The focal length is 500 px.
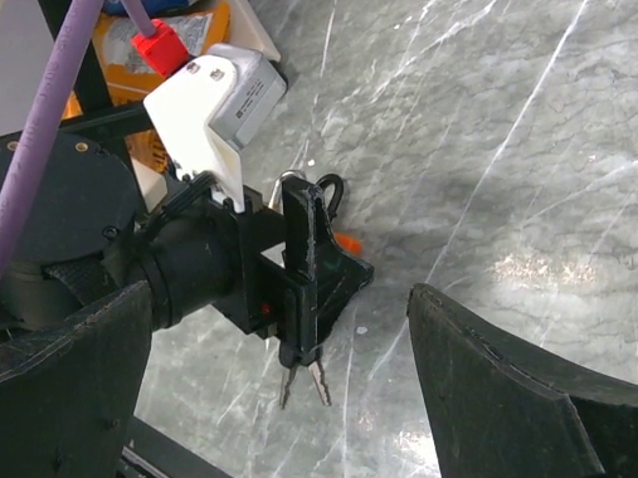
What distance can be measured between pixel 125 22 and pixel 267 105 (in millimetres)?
363

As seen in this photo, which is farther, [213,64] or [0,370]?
[213,64]

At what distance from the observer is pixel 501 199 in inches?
11.64

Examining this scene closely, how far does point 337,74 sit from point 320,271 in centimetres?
19.6

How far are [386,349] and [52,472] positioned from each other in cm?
25.4

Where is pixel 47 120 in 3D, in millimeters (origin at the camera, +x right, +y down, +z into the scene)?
(-84, -37, 148)

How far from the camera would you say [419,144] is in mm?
340

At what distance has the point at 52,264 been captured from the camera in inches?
5.97

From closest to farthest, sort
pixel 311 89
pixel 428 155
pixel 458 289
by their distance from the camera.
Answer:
pixel 458 289 < pixel 428 155 < pixel 311 89

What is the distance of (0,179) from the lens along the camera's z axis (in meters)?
0.156

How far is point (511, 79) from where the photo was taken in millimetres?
307

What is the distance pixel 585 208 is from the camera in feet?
0.872

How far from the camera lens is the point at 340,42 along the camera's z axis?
1.343 feet

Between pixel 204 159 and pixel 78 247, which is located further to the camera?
pixel 204 159

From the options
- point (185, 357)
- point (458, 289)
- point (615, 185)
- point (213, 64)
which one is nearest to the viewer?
point (213, 64)

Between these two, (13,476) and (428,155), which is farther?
(428,155)

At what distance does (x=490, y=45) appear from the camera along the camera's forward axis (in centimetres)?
32.1

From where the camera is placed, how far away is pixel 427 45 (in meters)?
0.353

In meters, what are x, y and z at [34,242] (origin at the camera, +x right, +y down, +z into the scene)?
(-0.089, 0.001, 0.151)

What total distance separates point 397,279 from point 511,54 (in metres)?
0.159

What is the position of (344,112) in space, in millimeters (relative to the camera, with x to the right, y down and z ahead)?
(20, -100, 389)

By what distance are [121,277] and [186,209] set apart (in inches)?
2.86

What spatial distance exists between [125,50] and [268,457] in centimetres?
39.8
